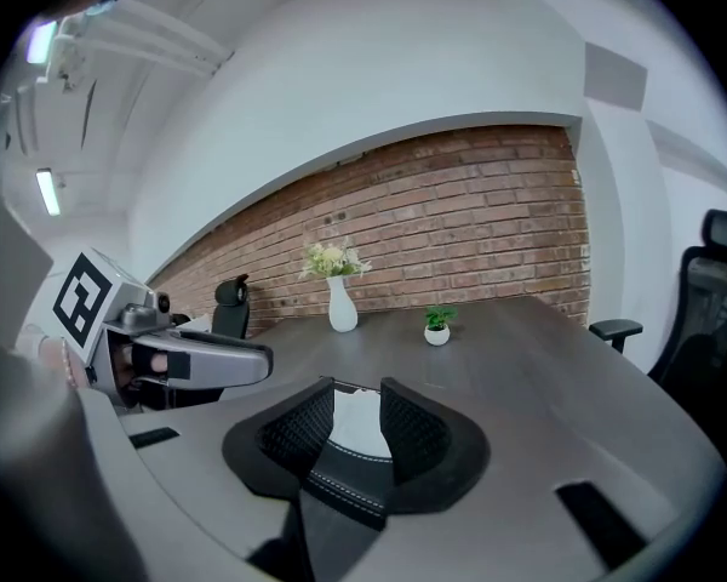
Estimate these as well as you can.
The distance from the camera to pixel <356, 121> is 52.2 cm.
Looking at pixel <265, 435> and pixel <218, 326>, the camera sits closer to pixel <265, 435>.
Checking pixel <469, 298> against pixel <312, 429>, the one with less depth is pixel <312, 429>.
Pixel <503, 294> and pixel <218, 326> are 142.6 cm apart.
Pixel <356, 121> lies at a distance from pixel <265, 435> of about 81.8 cm.
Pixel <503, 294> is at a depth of 63.4 cm.
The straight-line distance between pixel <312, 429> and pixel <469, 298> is 75.7 cm.
